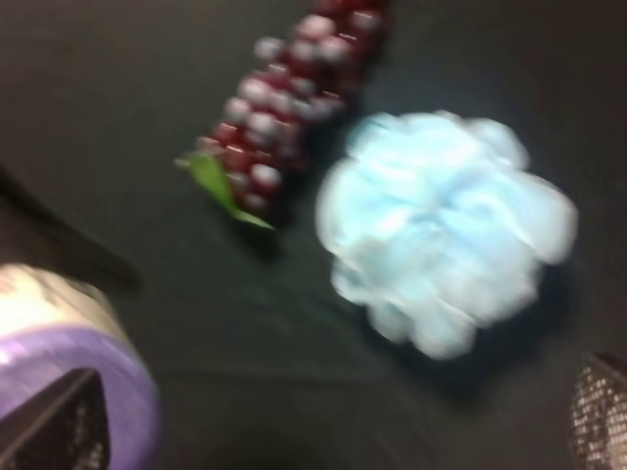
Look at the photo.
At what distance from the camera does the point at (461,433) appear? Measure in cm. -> 39.7
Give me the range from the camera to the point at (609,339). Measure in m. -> 0.397
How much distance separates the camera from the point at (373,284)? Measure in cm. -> 34.4
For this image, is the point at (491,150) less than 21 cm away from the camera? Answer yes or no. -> No.
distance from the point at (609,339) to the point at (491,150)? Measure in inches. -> 6.2
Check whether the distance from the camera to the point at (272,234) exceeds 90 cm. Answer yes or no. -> No.
